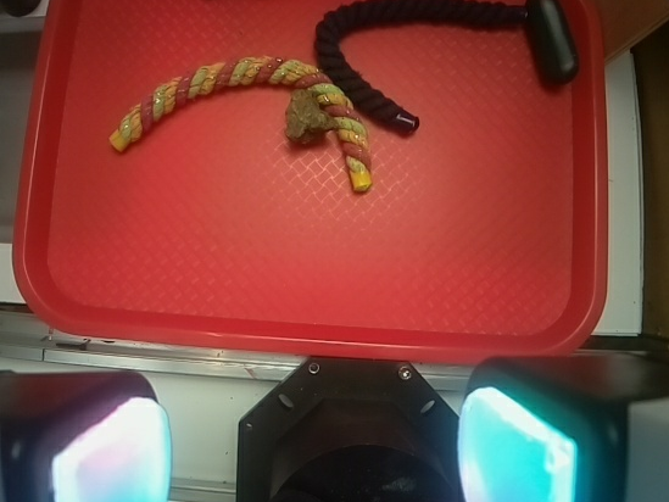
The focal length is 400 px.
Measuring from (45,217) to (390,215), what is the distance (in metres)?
0.25

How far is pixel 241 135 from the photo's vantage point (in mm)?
283

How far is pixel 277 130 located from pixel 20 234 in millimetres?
196

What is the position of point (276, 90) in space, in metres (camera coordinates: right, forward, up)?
(-0.042, 0.287, 0.117)

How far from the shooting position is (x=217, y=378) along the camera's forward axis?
0.909ft

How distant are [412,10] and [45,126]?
280 millimetres

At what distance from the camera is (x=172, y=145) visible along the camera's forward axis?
27.9cm

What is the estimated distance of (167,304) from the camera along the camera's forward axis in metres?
0.27

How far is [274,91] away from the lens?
287 mm

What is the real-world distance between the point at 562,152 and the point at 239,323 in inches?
10.49

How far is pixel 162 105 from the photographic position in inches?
10.53

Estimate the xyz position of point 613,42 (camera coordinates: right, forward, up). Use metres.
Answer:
(0.213, 0.296, 0.158)

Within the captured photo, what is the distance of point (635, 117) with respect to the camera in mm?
316

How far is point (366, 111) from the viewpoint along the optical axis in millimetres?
286

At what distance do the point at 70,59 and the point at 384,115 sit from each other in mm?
241

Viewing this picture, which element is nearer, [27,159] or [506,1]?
[27,159]

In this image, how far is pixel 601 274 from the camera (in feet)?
0.94

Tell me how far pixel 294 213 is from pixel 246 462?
0.553 ft

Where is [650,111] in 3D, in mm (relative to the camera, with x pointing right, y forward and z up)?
(249, 309, 109)
